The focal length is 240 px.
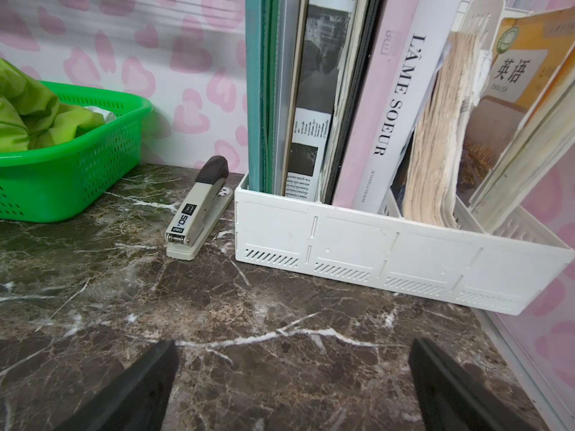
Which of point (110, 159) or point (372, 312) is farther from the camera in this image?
point (110, 159)

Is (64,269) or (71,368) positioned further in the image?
(64,269)

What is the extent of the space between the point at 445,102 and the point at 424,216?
108mm

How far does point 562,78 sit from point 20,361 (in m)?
0.503

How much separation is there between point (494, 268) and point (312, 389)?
0.209m

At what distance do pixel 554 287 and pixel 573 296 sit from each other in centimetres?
1.8

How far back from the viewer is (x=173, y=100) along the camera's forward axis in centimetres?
43.8

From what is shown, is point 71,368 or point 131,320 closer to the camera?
point 71,368

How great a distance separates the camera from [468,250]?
23.2 centimetres

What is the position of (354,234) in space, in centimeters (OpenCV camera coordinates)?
(6.8, 1.8, 24.2)

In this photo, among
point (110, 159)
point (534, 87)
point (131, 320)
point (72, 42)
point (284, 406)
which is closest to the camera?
point (284, 406)

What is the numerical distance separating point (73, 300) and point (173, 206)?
159mm

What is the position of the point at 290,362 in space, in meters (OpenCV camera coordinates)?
(0.003, 0.117, 0.206)

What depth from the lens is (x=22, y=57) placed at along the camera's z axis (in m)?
0.406

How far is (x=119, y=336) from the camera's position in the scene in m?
0.206

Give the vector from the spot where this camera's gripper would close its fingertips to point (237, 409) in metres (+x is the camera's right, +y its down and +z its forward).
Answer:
(-0.038, 0.081, 0.081)

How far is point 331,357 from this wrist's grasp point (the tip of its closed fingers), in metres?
0.139

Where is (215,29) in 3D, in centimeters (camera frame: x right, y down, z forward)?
(-11.4, -27.4, 38.4)

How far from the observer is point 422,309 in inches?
10.30

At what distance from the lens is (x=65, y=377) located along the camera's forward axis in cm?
18.0

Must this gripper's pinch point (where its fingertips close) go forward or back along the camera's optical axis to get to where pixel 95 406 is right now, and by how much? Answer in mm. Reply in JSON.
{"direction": "back", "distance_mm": 32}

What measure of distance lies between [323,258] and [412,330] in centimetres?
11.1

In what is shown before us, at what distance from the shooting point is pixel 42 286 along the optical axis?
9.21 inches

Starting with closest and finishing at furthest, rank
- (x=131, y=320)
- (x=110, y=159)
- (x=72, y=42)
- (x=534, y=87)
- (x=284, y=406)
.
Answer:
1. (x=284, y=406)
2. (x=131, y=320)
3. (x=534, y=87)
4. (x=110, y=159)
5. (x=72, y=42)

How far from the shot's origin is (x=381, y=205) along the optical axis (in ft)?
0.949

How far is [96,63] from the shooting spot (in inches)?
16.15

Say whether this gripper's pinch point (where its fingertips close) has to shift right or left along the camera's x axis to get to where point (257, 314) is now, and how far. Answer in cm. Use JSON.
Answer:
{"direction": "left", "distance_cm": 3.1}
